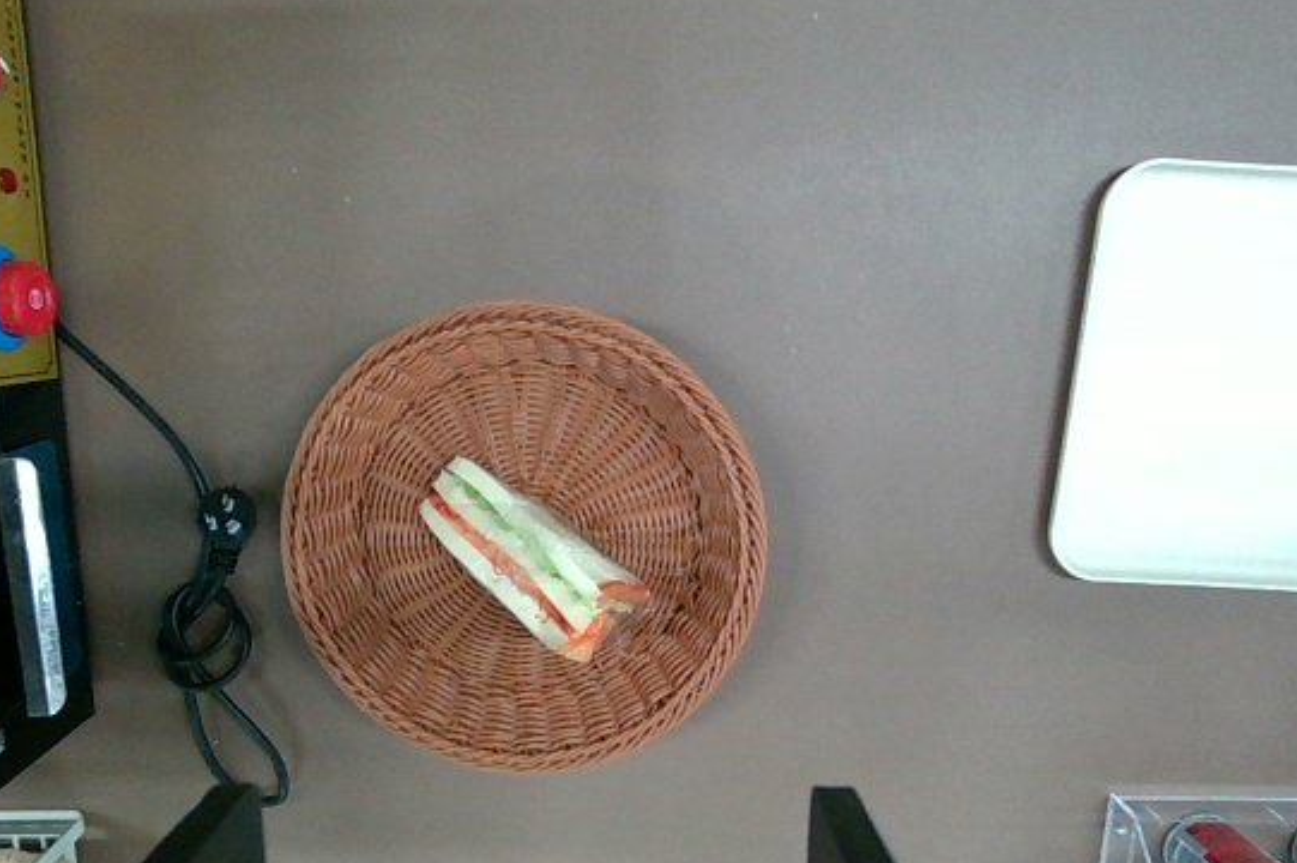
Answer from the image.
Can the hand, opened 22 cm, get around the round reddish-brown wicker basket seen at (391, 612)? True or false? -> False
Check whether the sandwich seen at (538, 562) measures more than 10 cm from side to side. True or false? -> False
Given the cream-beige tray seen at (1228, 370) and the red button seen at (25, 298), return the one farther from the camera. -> The cream-beige tray
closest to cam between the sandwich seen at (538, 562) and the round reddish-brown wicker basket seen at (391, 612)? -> The sandwich
